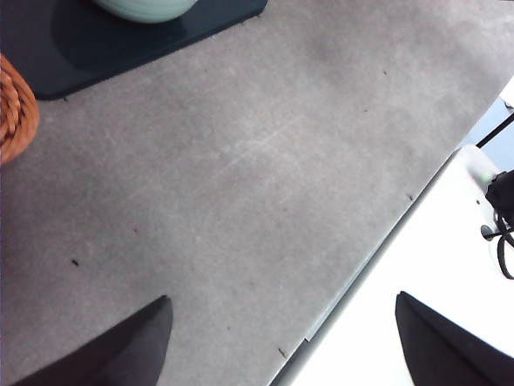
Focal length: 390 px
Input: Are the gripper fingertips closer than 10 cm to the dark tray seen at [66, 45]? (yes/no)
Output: No
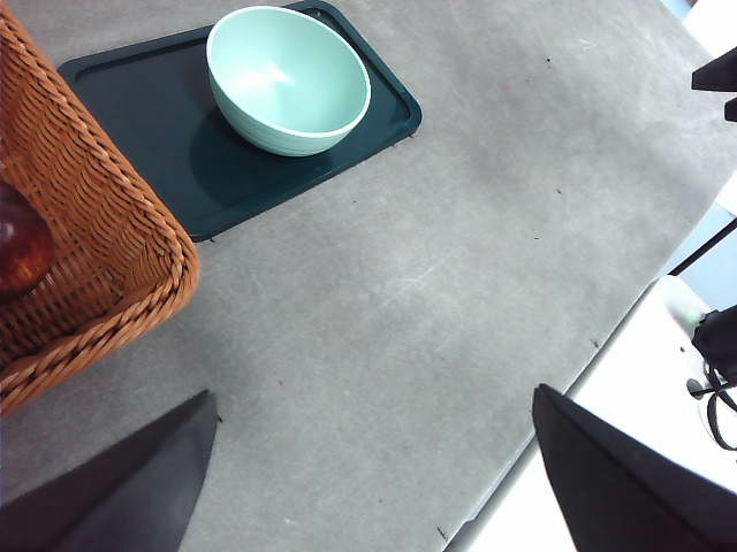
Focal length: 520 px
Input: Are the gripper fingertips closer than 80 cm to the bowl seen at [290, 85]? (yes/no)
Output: Yes
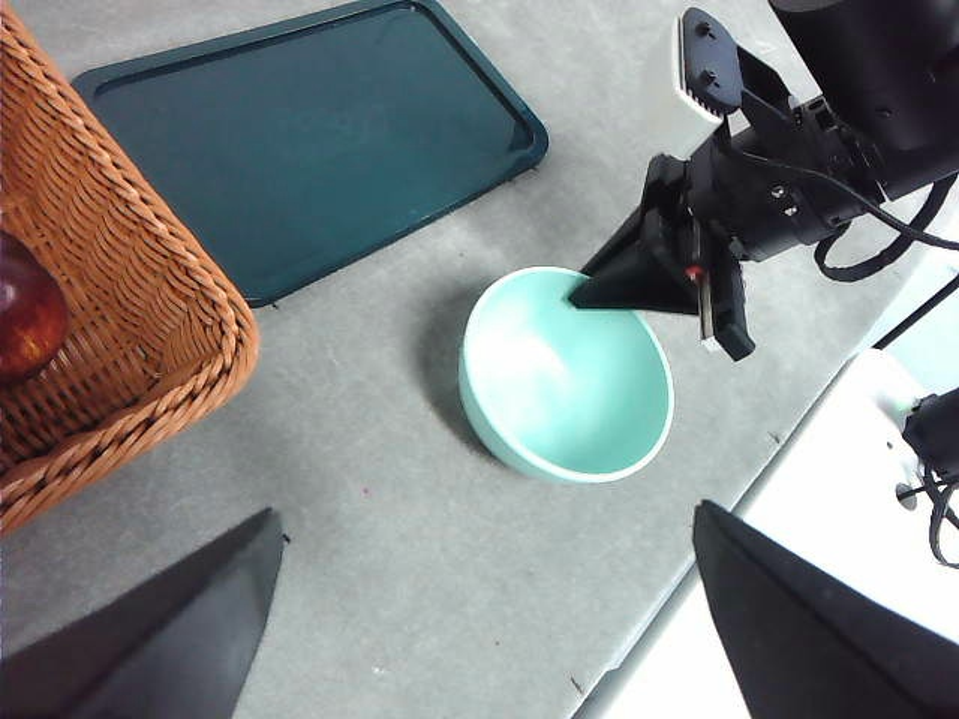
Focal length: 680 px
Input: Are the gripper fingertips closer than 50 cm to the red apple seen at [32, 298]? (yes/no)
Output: Yes
